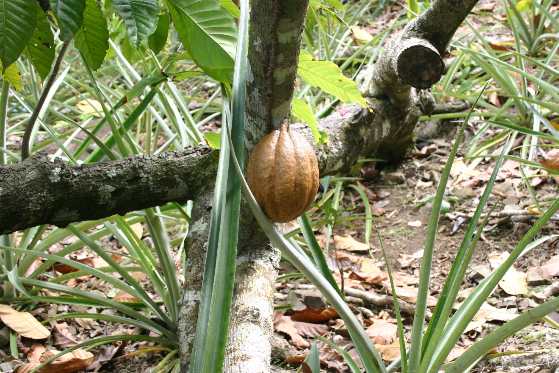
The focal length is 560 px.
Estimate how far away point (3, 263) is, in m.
1.421
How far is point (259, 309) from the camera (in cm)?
98.6
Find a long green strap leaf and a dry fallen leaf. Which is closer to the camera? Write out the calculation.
Long green strap leaf: pixel (317, 251), depth ≈ 96.5 cm
Dry fallen leaf: pixel (314, 315), depth ≈ 143.2 cm
Comparison: 96.5 < 143.2
Closer: long green strap leaf
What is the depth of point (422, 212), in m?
1.898
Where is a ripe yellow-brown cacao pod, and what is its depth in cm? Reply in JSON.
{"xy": [283, 175], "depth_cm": 73.5}
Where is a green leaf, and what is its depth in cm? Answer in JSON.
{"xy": [41, 45], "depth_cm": 95.8}
